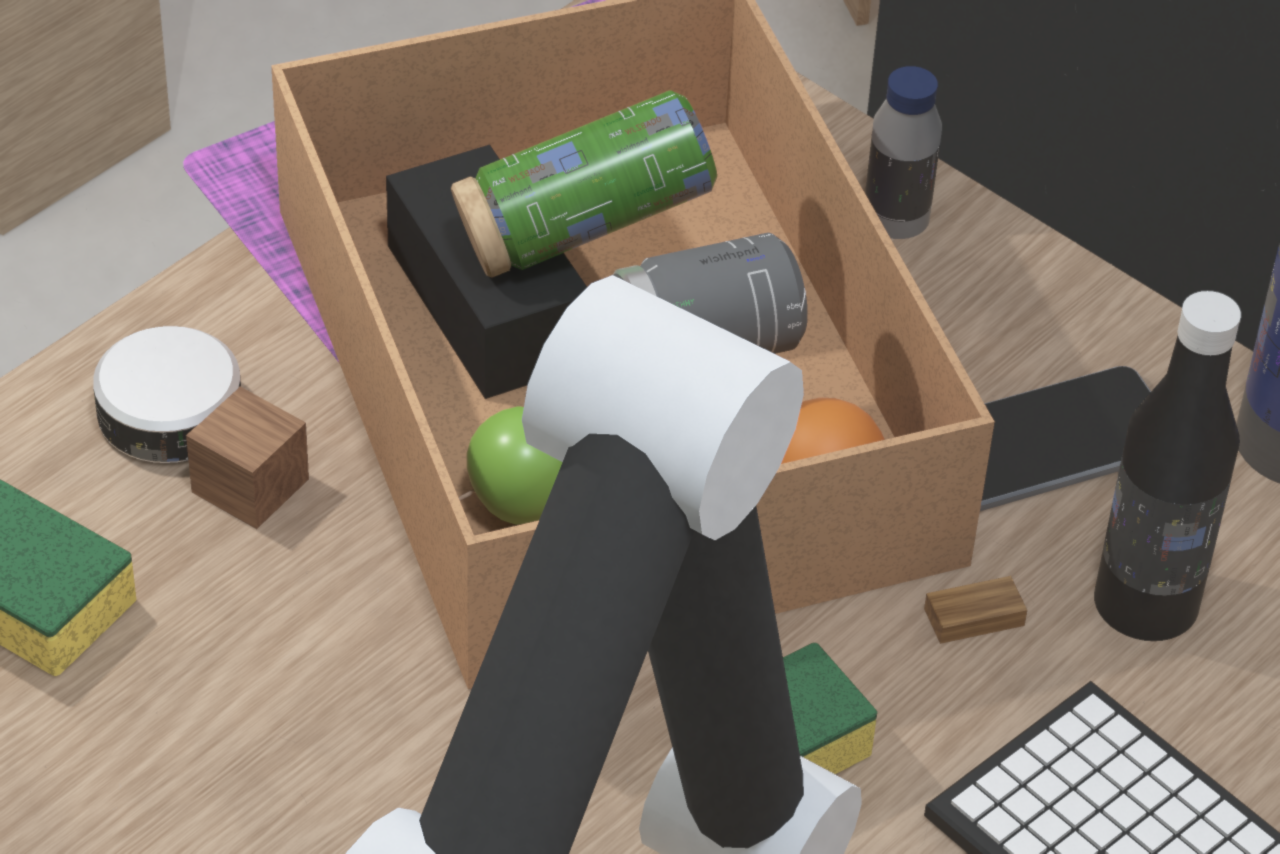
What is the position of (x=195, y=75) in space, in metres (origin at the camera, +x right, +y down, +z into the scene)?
(-0.476, -0.377, 3.584)

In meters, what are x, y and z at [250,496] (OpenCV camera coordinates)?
(-0.220, 0.039, 1.893)

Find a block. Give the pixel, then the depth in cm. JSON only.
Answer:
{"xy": [975, 609], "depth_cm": 186.9}

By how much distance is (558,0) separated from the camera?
3.691 m

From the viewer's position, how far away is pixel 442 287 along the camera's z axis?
198.9 centimetres

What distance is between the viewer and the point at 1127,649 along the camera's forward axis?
1.873m

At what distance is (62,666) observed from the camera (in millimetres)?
1829

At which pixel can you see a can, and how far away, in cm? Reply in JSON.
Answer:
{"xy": [161, 390], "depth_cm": 193.5}

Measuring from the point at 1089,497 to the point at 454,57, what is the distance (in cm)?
46.9

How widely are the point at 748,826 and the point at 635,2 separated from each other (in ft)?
2.126

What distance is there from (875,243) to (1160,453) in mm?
240

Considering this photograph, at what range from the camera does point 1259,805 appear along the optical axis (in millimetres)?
1801

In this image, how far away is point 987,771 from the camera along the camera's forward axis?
179.3 centimetres

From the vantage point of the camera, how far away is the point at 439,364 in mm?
2001

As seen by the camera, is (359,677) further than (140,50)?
No

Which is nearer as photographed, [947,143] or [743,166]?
[743,166]

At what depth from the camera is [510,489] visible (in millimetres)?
1871

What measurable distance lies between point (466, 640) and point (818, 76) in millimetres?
1899

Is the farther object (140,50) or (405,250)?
(140,50)
